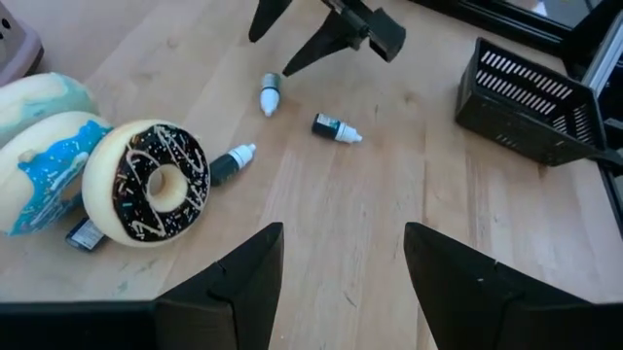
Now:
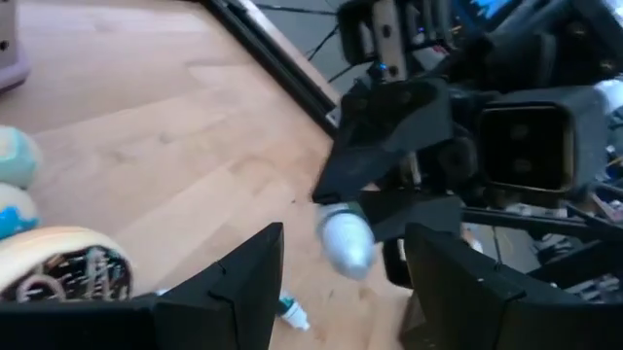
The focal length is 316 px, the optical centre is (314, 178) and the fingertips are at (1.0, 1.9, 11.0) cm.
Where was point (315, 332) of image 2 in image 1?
[372, 141]
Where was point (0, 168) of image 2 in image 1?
[63, 102]
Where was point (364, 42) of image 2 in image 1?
out of view
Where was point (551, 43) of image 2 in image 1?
out of view
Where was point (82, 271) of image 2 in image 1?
[157, 142]
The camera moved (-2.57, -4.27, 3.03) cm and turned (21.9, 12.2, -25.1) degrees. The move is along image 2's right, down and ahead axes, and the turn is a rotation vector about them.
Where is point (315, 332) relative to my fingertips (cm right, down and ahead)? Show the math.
In image 1: (372, 141)
Lens distortion: small
Without the rotation = (372, 141) rotated by (-21.9, -12.2, 25.1) degrees = (290, 274)
Parallax in y = 274 - 332 = -58 px
Pixels from centre = 274 - 178 = 96 px
Depth = (focal length × move down - pixels from centre × move ahead) / parallax = (316 × (-4.27) - 96 × 3.03) / (-58) = (-1349.32 - 290.88) / (-58) = -1640.2 / (-58) = 28.3 cm
Right of the camera ≈ 0.2 cm
Down from the camera ≈ 14.0 cm
From the fingertips = (right, down, depth) - fingertips = (0.2, 14.0, 28.3) - (1.0, 1.9, 11.0) = (-0.8, 12.1, 17.3) cm
Would the fingertips close on that exact spot? no
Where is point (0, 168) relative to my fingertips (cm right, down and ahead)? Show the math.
In image 1: (63, 102)
Lens distortion: small
Without the rotation = (63, 102) rotated by (-21.9, -12.2, 25.1) degrees = (3, 93)
Parallax in y = 93 - 168 = -75 px
Pixels from centre = 93 - 178 = -85 px
Depth = (focal length × move down - pixels from centre × move ahead) / parallax = (316 × (-4.27) - (-85) × 3.03) / (-75) = (-1349.32 - (-257.55)) / (-75) = -1091.77 / (-75) = 14.6 cm
Right of the camera ≈ -14.7 cm
Down from the camera ≈ -0.4 cm
From the fingertips = (right, down, depth) - fingertips = (-14.7, -0.4, 14.6) - (1.0, 1.9, 11.0) = (-15.7, -2.3, 3.6) cm
Would the fingertips close on that exact spot? no
